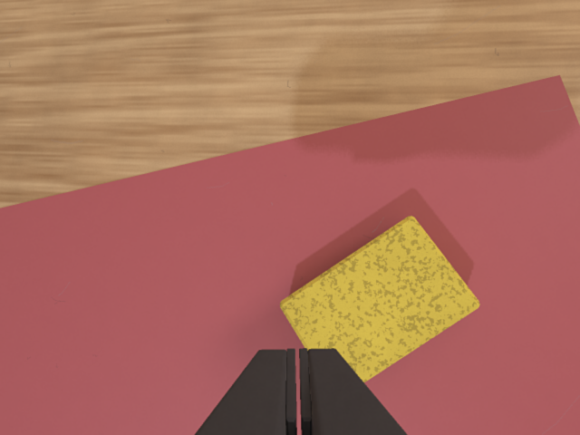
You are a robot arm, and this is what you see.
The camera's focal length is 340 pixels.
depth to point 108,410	219 mm.
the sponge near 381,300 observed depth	179 mm.
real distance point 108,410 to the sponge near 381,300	189 mm.
